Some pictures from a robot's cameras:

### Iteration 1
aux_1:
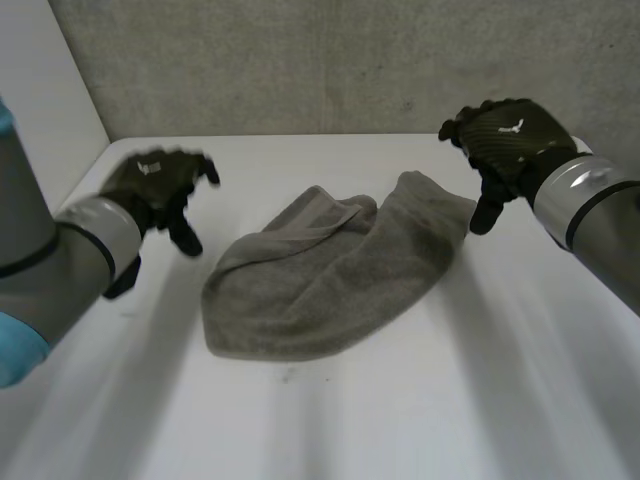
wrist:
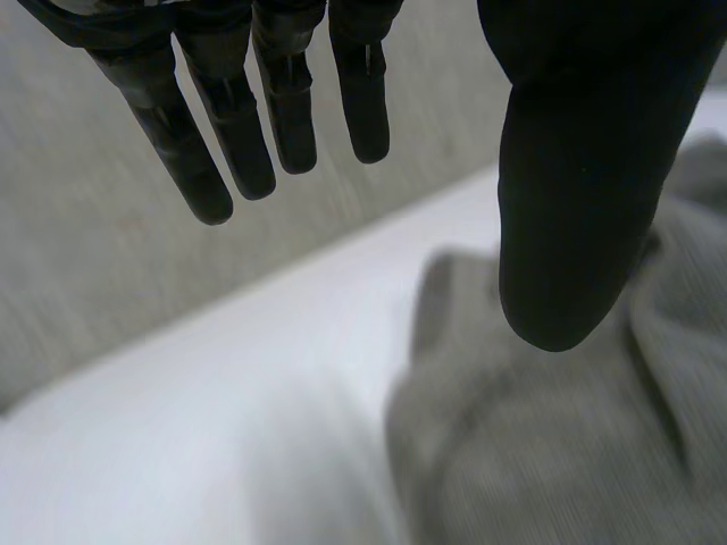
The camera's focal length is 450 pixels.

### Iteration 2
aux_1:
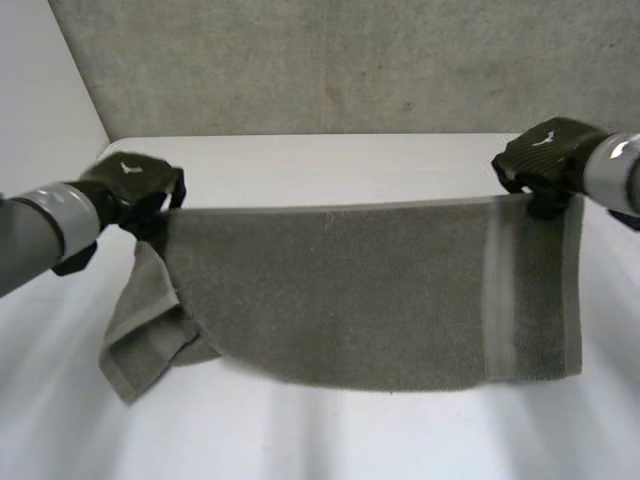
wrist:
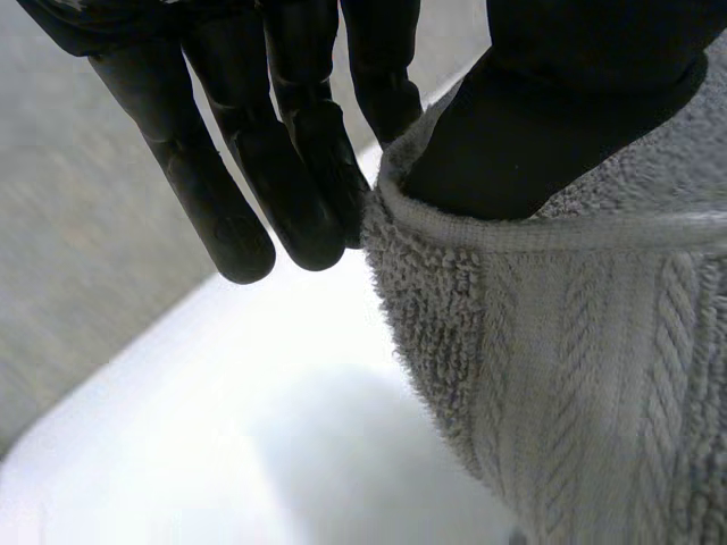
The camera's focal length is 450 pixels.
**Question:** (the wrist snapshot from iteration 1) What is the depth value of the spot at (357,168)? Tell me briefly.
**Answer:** Roughly 71.6 centimeters.

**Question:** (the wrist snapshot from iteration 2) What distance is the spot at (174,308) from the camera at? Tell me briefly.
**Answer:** I'd estimate 63.0 centimeters.

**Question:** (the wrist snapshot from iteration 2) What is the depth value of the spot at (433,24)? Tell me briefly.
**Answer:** About 74.4 centimeters from the camera.

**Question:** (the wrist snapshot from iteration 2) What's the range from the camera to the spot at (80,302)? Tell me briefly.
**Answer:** Estimated at 56.7 centimeters.

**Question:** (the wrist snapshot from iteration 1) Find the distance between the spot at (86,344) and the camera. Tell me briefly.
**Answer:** The camera is 63.8 centimeters from the spot at (86,344).

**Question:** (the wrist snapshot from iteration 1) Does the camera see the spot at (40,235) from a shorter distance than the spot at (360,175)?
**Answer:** Yes.

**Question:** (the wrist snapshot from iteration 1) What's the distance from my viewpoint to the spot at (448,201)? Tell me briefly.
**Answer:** It's 72.3 centimeters away.

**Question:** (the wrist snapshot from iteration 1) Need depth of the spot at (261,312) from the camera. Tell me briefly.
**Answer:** Looks like 60.1 centimeters.

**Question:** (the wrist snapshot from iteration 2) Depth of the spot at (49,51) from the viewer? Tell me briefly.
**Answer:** Roughly 49.0 centimeters from the viewpoint.

